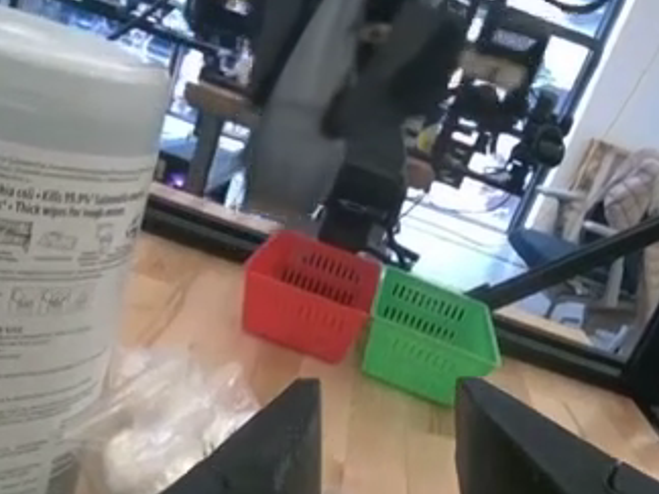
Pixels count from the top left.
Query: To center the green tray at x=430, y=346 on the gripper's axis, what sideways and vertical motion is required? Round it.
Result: Right by 6 cm, down by 17 cm.
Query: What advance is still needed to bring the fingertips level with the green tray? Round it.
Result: ~39 cm.
